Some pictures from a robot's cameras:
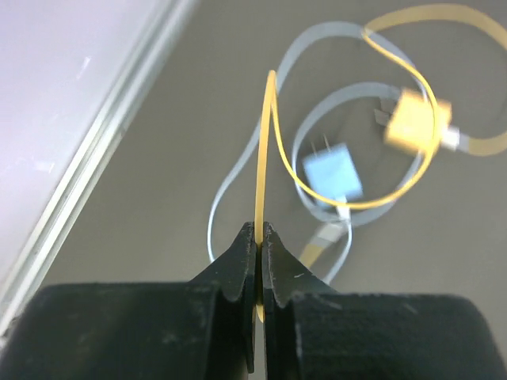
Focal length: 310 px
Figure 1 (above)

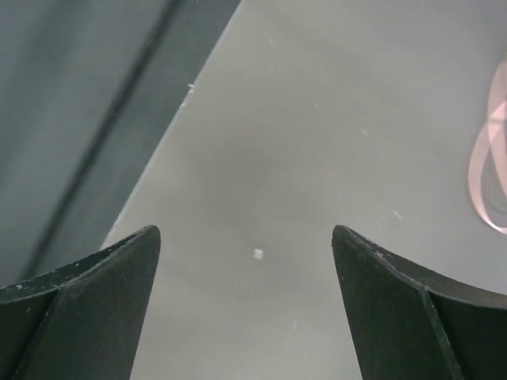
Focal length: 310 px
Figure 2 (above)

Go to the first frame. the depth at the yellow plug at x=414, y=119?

The depth of the yellow plug at x=414, y=119 is 26.4 cm.

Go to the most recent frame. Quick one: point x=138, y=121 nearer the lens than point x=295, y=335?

yep

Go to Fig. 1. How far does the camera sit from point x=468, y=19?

From the lens, point x=468, y=19 is about 29.2 cm away.

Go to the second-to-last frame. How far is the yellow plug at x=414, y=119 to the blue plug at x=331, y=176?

Going straight from the yellow plug at x=414, y=119 to the blue plug at x=331, y=176 covers 8.6 cm.

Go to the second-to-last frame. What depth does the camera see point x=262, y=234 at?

Point x=262, y=234 appears at a camera distance of 12.5 cm.

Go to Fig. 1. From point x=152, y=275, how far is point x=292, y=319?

The direct distance between point x=152, y=275 and point x=292, y=319 works out to 30.0 cm.

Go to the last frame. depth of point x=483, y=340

Along the camera's viewing axis, point x=483, y=340 is 5.5 cm out.

